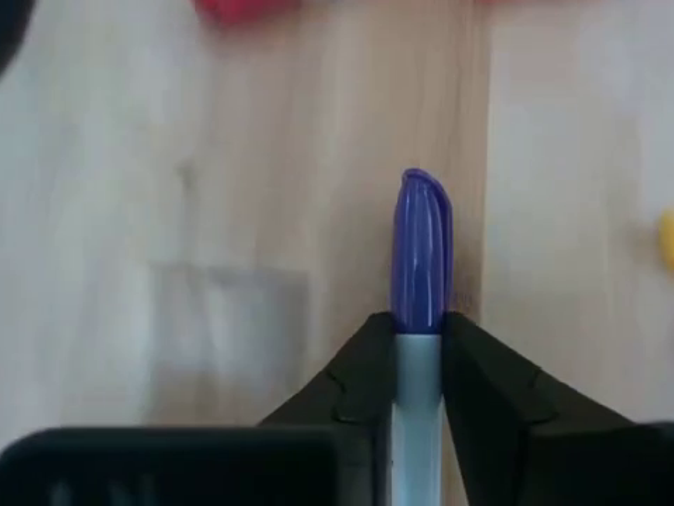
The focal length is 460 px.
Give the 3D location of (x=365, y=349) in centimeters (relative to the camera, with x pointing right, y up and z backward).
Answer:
(0.5, -1.8, -8.3)

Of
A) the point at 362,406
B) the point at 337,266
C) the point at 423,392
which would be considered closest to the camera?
the point at 362,406

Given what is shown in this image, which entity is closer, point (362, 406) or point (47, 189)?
point (362, 406)

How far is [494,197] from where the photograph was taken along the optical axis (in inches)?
4.71

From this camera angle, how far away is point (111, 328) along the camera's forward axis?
115mm

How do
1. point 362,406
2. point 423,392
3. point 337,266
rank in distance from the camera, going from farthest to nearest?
1. point 337,266
2. point 423,392
3. point 362,406

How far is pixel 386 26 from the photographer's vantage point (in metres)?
0.13

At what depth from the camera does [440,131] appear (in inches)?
4.86

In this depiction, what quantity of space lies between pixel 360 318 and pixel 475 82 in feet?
0.24

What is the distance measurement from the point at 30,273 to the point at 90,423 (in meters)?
0.04

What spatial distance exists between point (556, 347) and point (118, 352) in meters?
0.11

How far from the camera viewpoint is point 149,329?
115mm

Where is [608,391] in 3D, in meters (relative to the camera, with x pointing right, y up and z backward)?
(0.069, -0.035, -0.109)

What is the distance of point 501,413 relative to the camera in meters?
0.06

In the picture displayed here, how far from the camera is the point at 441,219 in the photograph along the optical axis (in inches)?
3.84

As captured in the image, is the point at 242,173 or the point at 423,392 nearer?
the point at 423,392

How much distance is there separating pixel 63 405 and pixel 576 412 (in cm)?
11.1

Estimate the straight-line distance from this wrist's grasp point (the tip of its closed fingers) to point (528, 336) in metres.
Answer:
0.03

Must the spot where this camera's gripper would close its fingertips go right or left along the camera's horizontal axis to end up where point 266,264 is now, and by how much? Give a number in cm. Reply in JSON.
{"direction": "left", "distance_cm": 3.8}

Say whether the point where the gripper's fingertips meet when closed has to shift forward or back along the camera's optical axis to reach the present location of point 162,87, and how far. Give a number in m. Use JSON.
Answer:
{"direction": "forward", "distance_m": 0.019}

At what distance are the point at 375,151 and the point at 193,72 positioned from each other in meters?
0.05

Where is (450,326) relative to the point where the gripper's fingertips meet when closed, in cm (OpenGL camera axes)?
(0.4, 0.5, 1.4)

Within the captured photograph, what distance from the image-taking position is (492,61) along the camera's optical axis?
0.13 meters

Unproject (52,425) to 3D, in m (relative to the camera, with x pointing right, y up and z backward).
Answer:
(-0.066, -0.040, -0.111)

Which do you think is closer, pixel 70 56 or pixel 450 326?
pixel 450 326

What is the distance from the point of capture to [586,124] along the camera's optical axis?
0.404ft

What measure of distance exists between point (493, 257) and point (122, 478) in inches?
3.92
